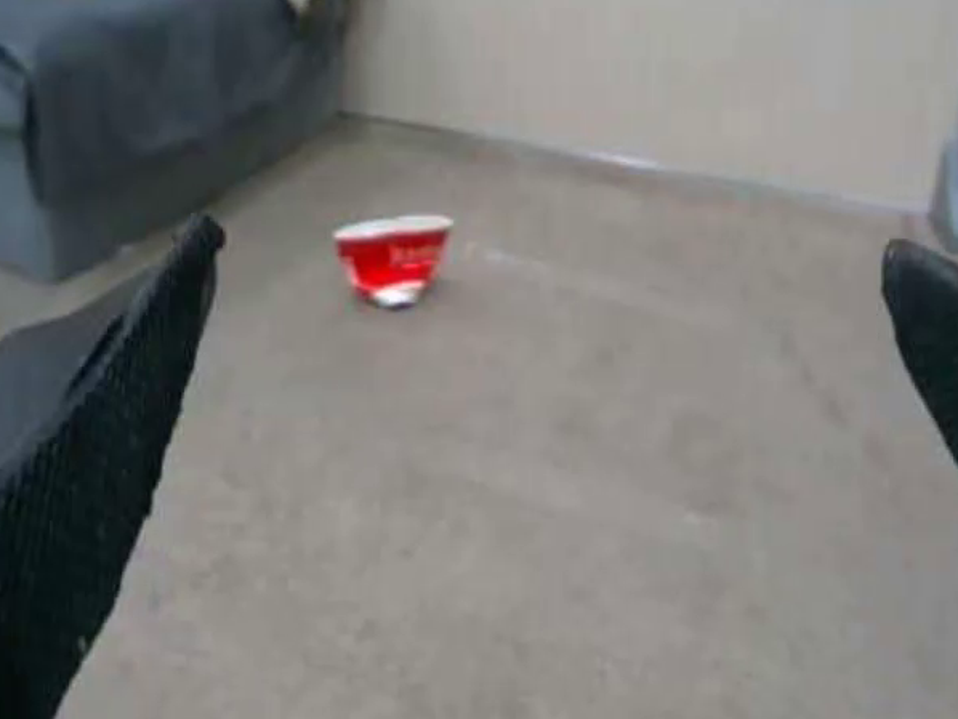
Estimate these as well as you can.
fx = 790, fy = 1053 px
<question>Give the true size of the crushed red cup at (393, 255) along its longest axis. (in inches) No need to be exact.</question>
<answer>5</answer>
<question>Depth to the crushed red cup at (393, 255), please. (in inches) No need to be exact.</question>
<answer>42</answer>
